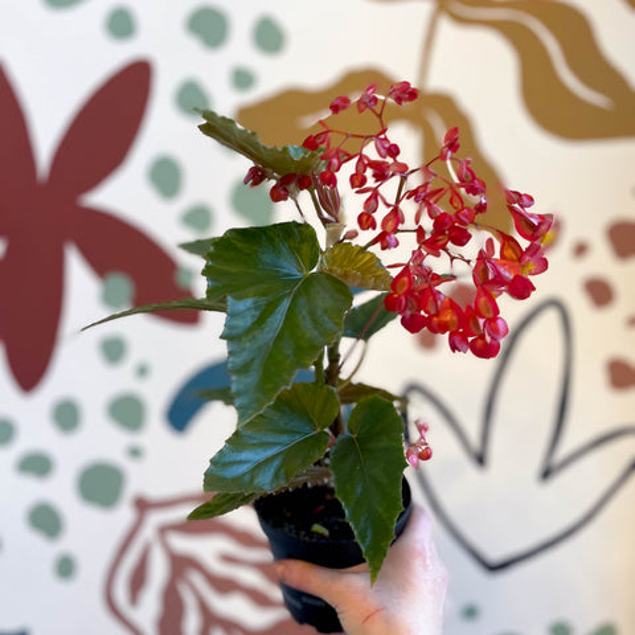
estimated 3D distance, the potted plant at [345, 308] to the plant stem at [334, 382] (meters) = 0.144
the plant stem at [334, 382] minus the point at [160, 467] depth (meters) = -0.347
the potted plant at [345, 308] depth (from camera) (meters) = 0.565
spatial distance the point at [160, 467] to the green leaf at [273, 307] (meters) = 0.534
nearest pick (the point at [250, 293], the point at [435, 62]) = point at [250, 293]
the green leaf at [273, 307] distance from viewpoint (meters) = 0.564
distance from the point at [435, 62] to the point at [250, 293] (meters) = 0.503
